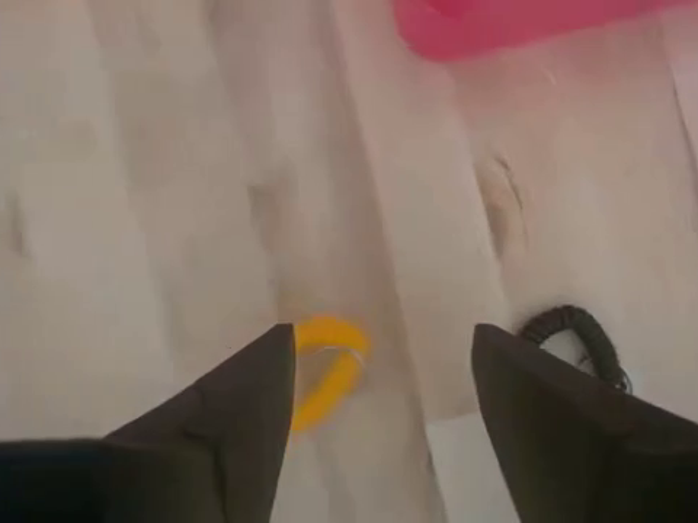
Cam view up-or-down from the tool axis for the orange coil at (325, 369)	down
the orange coil at (325, 369) left or right of hand	left
the black coil at (580, 342) side relative to gripper (left/right)	right
fingertip plane to the orange coil at (325, 369)	7cm
fingertip advance needed to reach the black coil at (580, 342)	7cm
